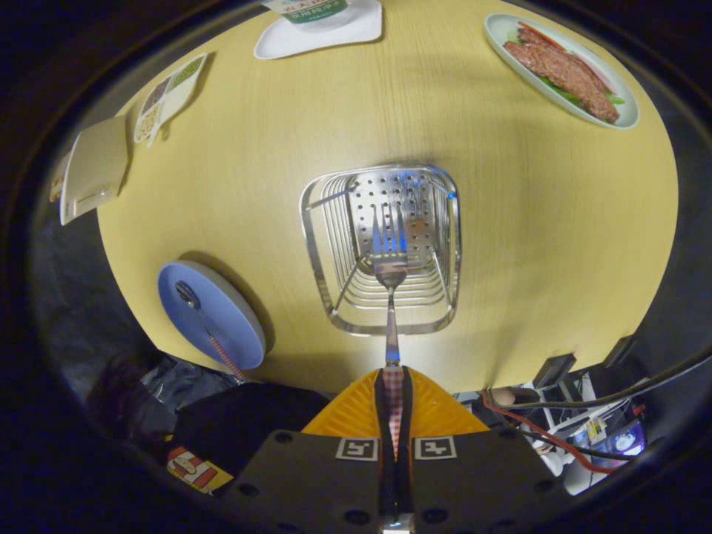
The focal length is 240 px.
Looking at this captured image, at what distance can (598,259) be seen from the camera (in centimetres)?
18.4

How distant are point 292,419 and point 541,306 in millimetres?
413

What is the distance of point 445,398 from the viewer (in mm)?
93

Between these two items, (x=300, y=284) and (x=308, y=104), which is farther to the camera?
(x=300, y=284)

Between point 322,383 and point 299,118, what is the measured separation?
0.408 metres

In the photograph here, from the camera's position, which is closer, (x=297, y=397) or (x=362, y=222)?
(x=362, y=222)

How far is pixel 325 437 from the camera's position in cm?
6.4

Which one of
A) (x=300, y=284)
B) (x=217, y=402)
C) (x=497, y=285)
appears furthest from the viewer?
(x=217, y=402)

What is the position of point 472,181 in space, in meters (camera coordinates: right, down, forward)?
(0.100, -0.090, 0.186)

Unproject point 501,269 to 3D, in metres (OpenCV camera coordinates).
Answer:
(0.149, 0.002, 0.218)

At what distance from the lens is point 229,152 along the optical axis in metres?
0.207

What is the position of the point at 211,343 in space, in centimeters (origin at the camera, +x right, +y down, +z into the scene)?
(-25.8, 14.4, 35.1)

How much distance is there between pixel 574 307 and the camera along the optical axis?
21.9cm

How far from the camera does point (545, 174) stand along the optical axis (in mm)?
164

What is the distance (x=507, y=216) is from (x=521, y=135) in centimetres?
9.5

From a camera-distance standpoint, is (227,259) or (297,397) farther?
(297,397)

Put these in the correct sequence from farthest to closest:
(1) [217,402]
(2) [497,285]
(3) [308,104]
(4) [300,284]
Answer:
(1) [217,402], (4) [300,284], (2) [497,285], (3) [308,104]

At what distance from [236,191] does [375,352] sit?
0.907 ft

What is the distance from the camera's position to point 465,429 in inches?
2.62

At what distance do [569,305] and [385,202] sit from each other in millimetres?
273

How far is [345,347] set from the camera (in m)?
0.300

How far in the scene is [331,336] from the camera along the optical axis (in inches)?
11.59

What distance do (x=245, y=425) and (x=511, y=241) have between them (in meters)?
0.460
